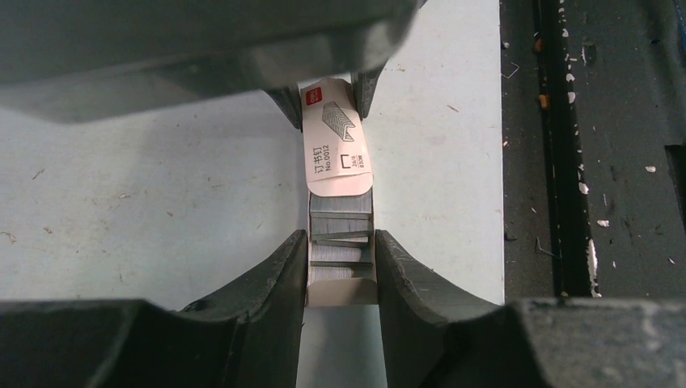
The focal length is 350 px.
<question>Camera-to-pixel x=445, y=313 range? Tell me briefly.</question>
<answer>6.2 cm or so.</answer>
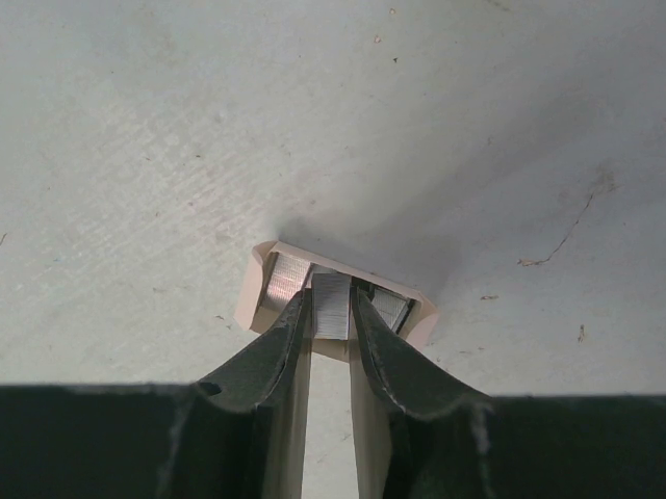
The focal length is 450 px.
<question>Camera-to-pixel x=152, y=82 range? Tell me briefly.</question>
<answer>14.2 cm or so.</answer>
